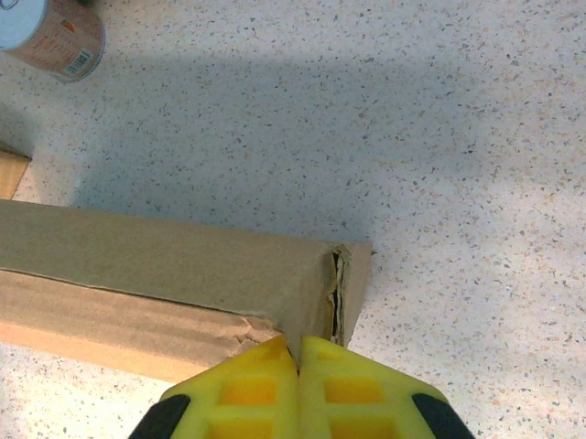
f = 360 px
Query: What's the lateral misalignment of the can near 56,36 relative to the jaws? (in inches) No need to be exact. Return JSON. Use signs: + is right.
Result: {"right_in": -8}
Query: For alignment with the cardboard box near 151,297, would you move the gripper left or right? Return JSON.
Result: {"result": "left"}
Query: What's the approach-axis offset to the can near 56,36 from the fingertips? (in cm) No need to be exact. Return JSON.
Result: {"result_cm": 27}
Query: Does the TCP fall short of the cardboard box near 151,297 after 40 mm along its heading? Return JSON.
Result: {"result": false}
